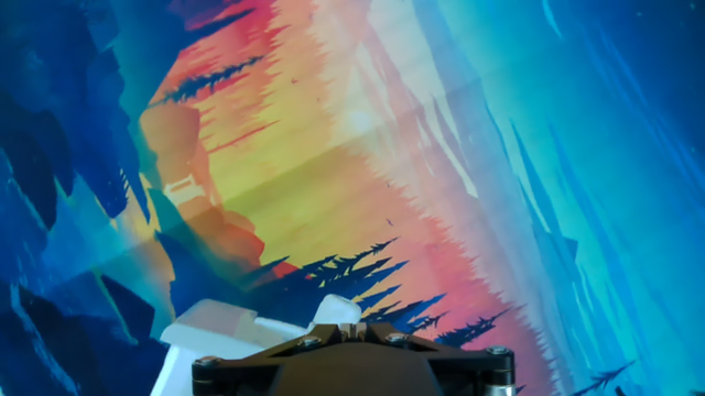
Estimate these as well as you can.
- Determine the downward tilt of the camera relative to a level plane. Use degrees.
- 84°
